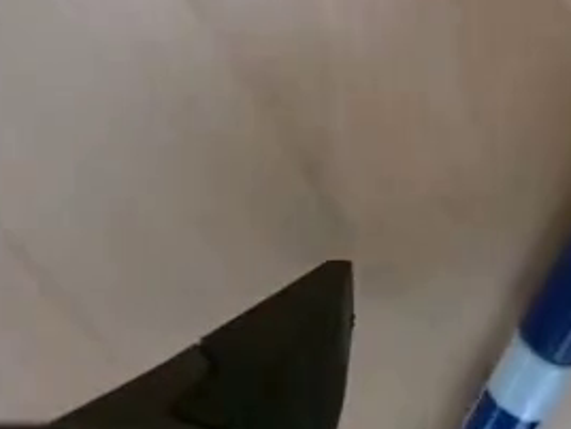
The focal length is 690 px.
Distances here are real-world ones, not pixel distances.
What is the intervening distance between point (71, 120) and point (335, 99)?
40 millimetres

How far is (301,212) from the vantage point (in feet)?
0.355

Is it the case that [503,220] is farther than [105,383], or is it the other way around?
[105,383]

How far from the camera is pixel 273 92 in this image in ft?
0.337

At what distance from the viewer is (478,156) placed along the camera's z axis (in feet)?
0.323

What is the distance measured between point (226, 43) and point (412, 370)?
0.194 ft

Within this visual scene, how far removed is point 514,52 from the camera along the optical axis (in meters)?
0.092

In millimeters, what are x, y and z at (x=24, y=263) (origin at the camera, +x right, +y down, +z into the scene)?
(-41, 8, 123)

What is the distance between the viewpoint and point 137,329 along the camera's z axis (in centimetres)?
12.3

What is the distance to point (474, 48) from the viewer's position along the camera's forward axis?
0.093 metres

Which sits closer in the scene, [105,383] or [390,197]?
[390,197]

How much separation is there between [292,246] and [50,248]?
0.129ft

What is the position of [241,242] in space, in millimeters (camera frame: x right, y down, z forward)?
(-6, 4, 112)

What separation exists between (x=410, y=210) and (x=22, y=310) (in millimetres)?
67

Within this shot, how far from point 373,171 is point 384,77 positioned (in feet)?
0.047

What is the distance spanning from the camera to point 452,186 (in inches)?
3.97

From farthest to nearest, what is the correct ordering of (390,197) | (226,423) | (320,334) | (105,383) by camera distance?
(105,383)
(390,197)
(320,334)
(226,423)

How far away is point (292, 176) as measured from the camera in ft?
0.349

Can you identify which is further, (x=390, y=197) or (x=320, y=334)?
(x=390, y=197)

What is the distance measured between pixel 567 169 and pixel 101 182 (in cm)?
7.1

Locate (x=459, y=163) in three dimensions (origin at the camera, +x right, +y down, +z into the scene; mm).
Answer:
(26, -8, 99)

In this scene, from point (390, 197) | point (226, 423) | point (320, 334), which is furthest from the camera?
point (390, 197)

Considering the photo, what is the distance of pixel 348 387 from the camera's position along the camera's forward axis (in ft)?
0.282
